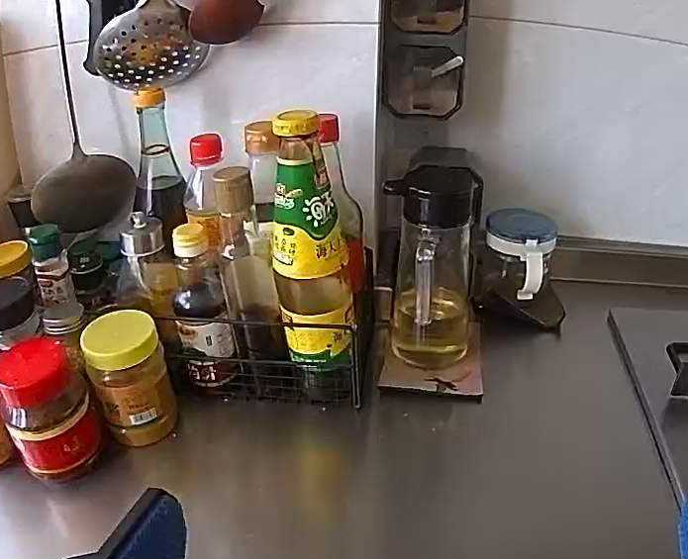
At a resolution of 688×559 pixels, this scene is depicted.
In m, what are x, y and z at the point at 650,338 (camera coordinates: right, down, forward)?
(0.352, 0.066, 0.638)

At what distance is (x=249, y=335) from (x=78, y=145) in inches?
10.95

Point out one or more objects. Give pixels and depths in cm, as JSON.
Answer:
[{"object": "steel counter", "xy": [436, 475], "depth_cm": 49.7}]

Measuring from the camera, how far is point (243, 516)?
46.4 centimetres

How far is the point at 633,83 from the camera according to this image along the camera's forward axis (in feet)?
2.160

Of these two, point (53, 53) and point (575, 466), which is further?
point (53, 53)

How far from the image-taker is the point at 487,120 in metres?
0.712

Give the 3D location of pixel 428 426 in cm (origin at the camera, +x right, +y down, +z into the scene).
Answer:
(7.6, 13.6, 54.9)

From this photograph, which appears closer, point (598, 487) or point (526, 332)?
point (598, 487)

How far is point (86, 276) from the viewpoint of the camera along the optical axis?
0.615 meters

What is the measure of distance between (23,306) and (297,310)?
25.7cm

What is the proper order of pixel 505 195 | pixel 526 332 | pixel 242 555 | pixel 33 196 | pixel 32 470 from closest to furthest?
pixel 242 555 < pixel 32 470 < pixel 33 196 < pixel 526 332 < pixel 505 195

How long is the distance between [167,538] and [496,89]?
68.4 cm

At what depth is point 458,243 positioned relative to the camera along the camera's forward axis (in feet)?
1.833

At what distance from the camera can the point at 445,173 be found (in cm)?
56.4

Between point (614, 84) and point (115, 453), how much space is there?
2.248 feet

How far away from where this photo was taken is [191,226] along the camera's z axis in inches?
21.04

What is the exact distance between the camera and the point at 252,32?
0.571 metres
